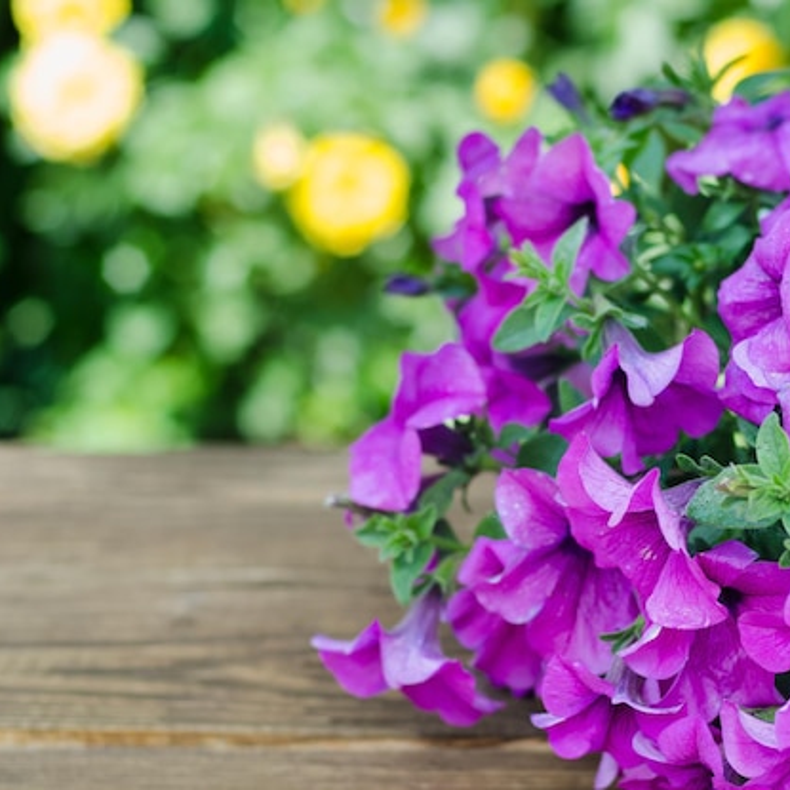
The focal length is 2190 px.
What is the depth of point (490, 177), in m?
0.674
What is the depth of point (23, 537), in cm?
89.9
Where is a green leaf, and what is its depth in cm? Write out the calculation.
Pixel: (724, 505)
Opposite edges: (695, 492), (771, 524)
Size in pixels = √((771 − 695)² + (524 − 492)²) = 82 px
True size ≈ 2.2 cm
Depth = focal length × true size ÷ size in pixels = 2190 × 2.2 ÷ 82 = 58.8 cm
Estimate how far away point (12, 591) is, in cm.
84.7
